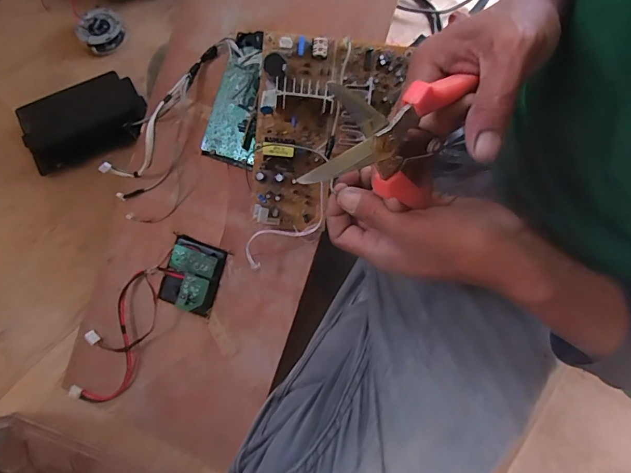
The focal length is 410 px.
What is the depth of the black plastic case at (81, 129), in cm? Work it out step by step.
Opposite edges: (24, 145), (143, 98)
Real span ≈ 18.4 cm
Span in the image = √((143 − 24)² + (145 − 98)²) = 128 px
Depth = focal length × real span ÷ span in the image = 410 × 18.4 ÷ 128 = 58.9 cm
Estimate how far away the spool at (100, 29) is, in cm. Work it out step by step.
Opposite edges: (84, 13), (119, 47)
Real span ≈ 7.6 cm
Span in the image = √((119 − 84)² + (47 − 13)²) = 49 px
Depth = focal length × real span ÷ span in the image = 410 × 7.6 ÷ 49 = 63.6 cm
